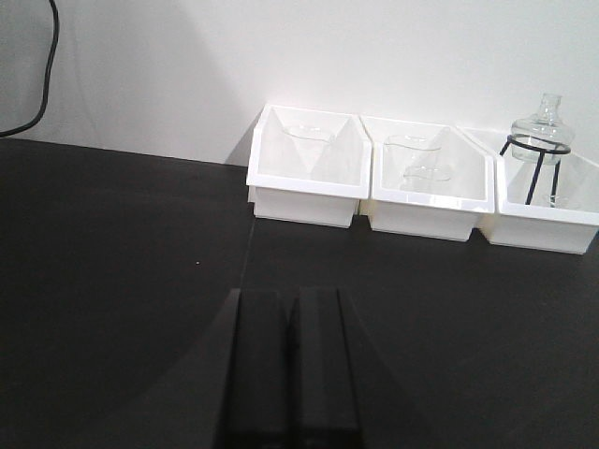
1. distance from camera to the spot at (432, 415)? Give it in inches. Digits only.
13.3
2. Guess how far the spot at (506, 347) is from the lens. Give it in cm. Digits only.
42.2
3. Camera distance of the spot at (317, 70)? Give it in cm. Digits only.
73.9
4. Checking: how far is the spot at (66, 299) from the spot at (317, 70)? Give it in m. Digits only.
0.504
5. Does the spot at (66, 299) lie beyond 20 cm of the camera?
yep
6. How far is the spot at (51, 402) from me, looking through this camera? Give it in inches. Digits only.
12.3
